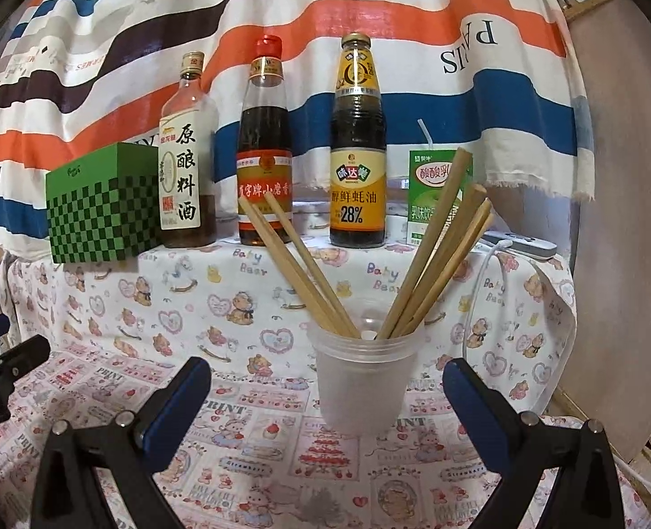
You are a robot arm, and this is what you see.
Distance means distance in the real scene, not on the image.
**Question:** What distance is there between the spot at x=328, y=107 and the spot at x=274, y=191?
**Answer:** 11.3 centimetres

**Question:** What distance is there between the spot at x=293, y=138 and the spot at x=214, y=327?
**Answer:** 23.5 centimetres

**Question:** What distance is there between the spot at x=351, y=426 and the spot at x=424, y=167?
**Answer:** 26.3 centimetres

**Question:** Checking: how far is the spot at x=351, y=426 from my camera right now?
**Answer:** 20.5 centimetres

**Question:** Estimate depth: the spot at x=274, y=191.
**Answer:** 27.5 centimetres

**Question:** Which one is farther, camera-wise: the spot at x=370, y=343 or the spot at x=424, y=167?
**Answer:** The spot at x=424, y=167

